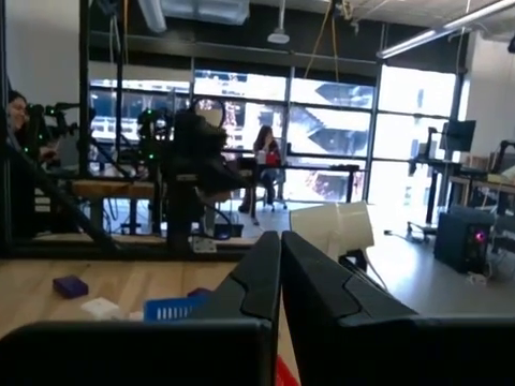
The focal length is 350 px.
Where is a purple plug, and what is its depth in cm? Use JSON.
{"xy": [70, 287], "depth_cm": 57.5}
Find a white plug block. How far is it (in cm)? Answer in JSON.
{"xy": [101, 309], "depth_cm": 49.3}
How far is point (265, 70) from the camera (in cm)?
438.0
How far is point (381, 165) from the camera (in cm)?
457.9
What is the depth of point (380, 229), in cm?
417.4
